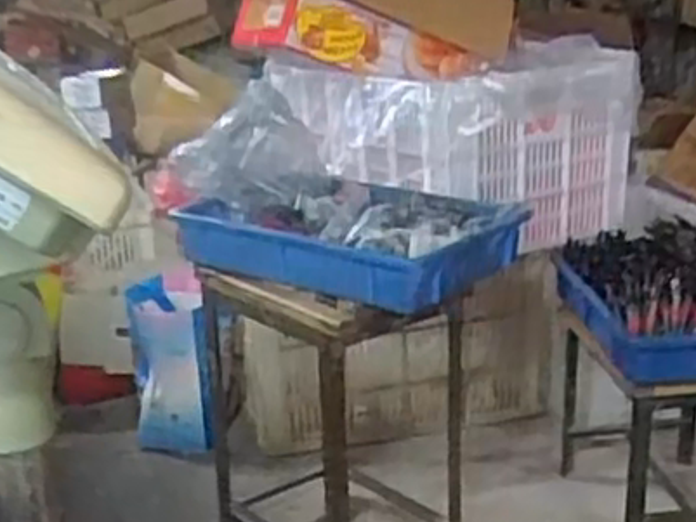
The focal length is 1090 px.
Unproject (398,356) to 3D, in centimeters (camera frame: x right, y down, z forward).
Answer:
(9.1, 17.5, 198.6)

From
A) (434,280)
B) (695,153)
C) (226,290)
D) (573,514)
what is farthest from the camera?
(695,153)

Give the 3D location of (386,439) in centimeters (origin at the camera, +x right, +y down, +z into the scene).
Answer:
(7.1, 33.2, 200.7)

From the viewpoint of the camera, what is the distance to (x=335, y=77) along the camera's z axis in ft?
6.711

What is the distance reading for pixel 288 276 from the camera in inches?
58.72

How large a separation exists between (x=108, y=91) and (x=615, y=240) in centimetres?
156.0

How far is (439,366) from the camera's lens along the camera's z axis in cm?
202.3

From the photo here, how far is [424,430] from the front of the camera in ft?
6.671

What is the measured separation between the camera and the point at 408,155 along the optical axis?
183.4cm

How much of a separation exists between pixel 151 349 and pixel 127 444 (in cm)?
18.9

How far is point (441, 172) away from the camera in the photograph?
1775 mm

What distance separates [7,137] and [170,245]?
2.074 meters

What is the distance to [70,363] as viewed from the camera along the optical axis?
88.35 inches

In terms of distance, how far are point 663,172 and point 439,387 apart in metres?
1.006

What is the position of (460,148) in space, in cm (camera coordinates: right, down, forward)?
(17.4, -17.4, 174.1)

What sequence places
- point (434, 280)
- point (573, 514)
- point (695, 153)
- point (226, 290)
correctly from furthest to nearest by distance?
point (695, 153) → point (573, 514) → point (226, 290) → point (434, 280)

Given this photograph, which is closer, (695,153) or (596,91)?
(596,91)

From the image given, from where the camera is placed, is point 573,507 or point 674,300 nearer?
point 674,300

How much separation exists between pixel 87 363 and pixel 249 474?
0.523 metres

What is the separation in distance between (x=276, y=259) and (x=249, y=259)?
43 millimetres

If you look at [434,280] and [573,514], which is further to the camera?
[573,514]

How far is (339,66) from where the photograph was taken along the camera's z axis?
2.027 m

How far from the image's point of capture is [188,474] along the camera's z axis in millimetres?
1985
